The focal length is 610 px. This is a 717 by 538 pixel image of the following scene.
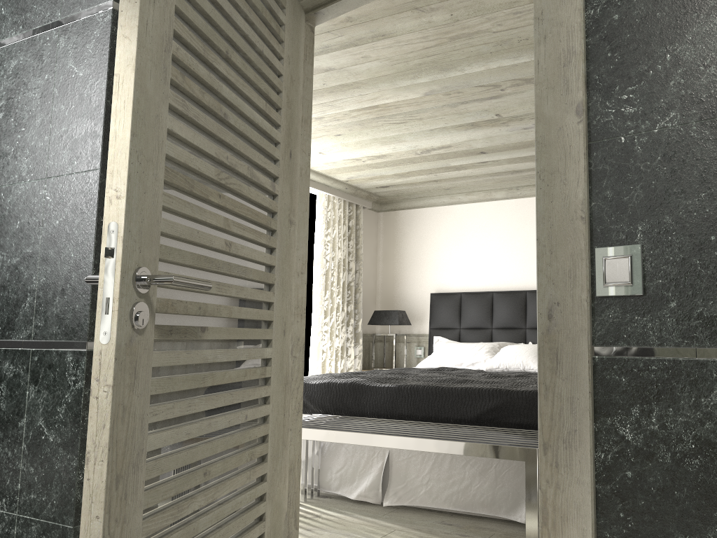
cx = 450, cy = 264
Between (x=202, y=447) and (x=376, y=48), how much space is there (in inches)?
104

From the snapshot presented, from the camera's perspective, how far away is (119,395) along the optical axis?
1.34m

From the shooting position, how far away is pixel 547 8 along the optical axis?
5.81 feet

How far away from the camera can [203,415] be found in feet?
5.70

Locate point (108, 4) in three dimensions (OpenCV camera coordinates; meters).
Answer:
(-1.14, -0.87, 2.04)

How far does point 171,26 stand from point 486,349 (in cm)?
516

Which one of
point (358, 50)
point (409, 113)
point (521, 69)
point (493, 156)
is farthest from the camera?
point (493, 156)

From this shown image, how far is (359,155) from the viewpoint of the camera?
5747mm

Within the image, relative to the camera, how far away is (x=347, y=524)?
3616 mm

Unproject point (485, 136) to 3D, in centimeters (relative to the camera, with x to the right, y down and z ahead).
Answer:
(30, -108, 518)

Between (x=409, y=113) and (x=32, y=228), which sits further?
(x=409, y=113)

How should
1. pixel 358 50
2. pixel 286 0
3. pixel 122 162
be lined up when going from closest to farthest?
pixel 122 162 < pixel 286 0 < pixel 358 50

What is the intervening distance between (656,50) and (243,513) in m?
1.85

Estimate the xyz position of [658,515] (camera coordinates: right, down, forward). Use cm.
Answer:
(50, 60, 147)

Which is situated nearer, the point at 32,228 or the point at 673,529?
the point at 673,529

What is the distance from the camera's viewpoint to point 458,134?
5.14m

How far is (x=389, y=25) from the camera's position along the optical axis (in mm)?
3346

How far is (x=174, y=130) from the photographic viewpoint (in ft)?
5.13

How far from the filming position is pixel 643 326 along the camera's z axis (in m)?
1.53

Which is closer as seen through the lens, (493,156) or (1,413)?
(1,413)

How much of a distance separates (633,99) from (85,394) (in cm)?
183

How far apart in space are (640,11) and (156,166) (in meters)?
1.30

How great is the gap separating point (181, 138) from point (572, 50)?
3.57 ft
